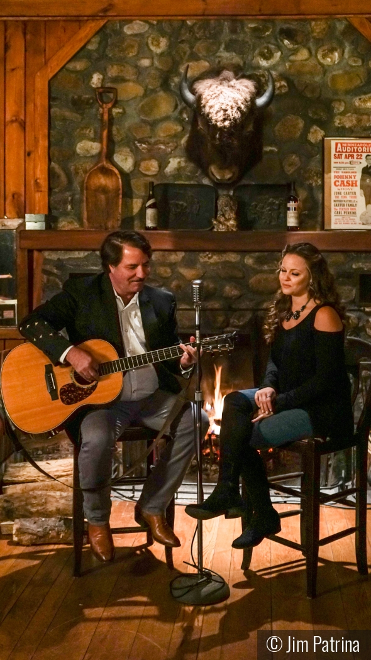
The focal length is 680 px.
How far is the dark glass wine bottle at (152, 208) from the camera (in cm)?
396.5
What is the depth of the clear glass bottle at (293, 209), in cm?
391.7
